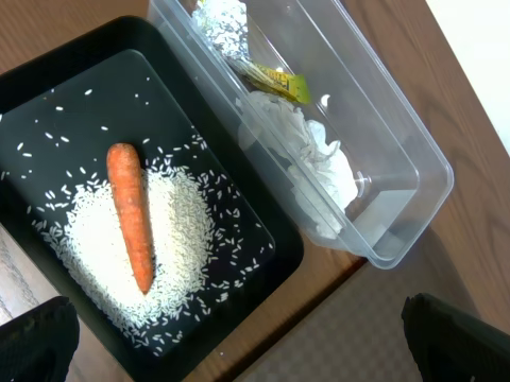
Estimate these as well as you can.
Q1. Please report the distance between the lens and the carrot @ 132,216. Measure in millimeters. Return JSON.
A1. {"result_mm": 291}

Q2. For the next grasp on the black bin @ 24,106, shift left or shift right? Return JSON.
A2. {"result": "left"}

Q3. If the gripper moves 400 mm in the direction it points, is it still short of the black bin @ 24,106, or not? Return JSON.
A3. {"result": false}

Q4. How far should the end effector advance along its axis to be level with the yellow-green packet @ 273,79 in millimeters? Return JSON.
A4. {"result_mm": 282}

